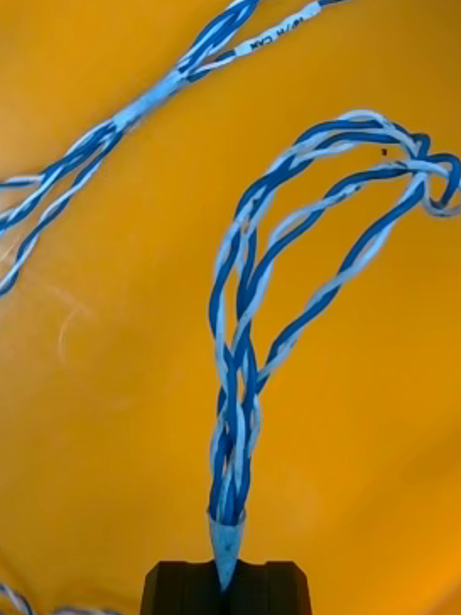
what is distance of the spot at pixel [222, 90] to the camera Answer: Somewhere near 14.7 cm.
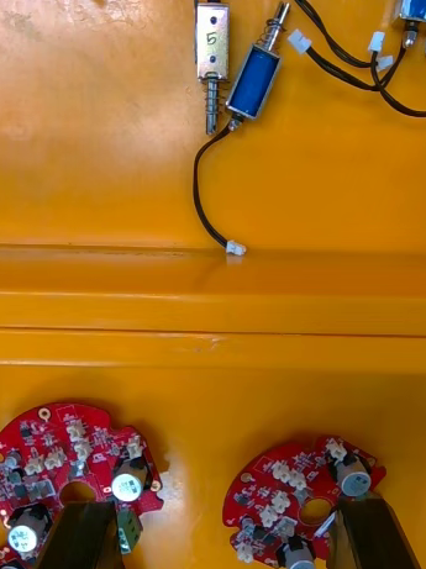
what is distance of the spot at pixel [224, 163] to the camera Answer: Somewhere near 23.2 cm.
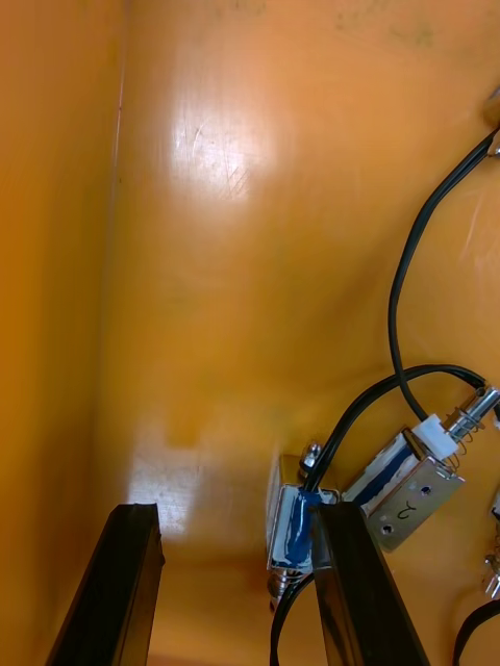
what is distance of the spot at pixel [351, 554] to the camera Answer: Somewhere near 8.2 cm.
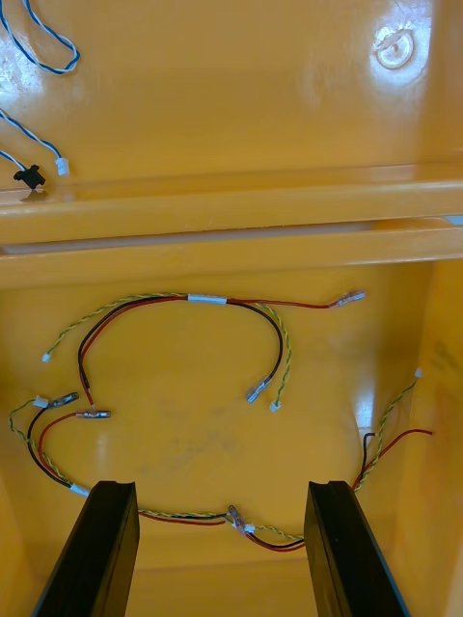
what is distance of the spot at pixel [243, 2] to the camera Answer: Somewhere near 17.9 cm.
